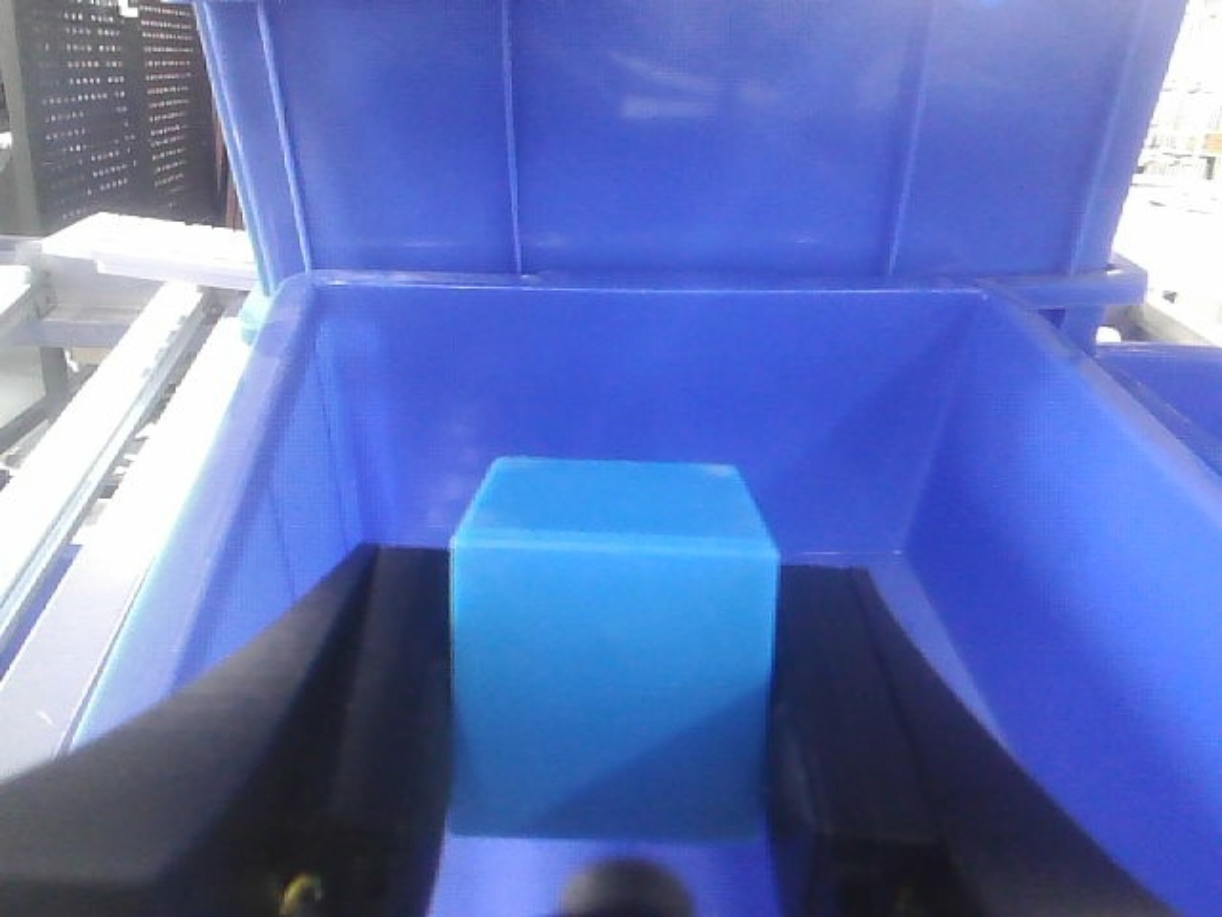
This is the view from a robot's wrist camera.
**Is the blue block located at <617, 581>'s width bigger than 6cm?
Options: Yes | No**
No

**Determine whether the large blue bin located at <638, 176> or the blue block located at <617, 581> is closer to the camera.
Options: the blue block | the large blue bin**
the blue block

